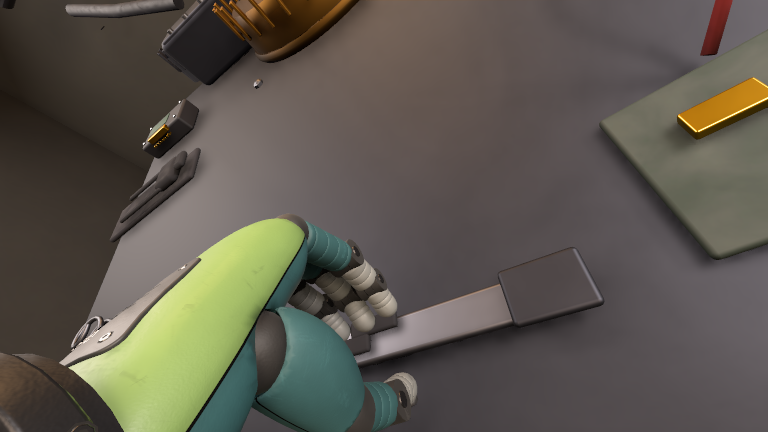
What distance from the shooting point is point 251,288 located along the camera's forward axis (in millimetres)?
94

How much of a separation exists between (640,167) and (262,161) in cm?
58.3

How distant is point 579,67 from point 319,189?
1.137 ft

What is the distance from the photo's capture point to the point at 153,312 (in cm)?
7.9

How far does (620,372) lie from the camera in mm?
205

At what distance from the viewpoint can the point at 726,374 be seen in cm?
18.1

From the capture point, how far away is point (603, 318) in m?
0.223

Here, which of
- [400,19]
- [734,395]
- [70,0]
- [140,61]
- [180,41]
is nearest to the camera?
[734,395]

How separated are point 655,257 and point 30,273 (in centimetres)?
215.9

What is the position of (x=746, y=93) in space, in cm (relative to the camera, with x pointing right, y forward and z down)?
(23.9, 22.0, -8.1)

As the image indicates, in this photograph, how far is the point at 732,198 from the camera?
208 mm

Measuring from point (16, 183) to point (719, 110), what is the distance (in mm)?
2425

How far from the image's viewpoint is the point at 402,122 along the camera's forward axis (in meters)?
0.455

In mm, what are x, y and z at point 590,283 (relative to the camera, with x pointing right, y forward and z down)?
(138, 222, 45)

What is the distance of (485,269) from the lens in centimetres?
28.6

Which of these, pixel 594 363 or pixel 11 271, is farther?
pixel 11 271

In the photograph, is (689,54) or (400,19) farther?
(400,19)

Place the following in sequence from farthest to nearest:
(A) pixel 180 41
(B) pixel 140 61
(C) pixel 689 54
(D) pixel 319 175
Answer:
(B) pixel 140 61
(A) pixel 180 41
(D) pixel 319 175
(C) pixel 689 54

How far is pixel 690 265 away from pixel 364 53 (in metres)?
0.583

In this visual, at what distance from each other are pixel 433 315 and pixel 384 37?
53.2cm

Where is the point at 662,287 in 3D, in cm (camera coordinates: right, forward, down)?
(18.0, 21.4, 4.6)

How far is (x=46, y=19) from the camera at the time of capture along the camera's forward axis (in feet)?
5.201

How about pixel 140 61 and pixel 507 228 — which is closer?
pixel 507 228
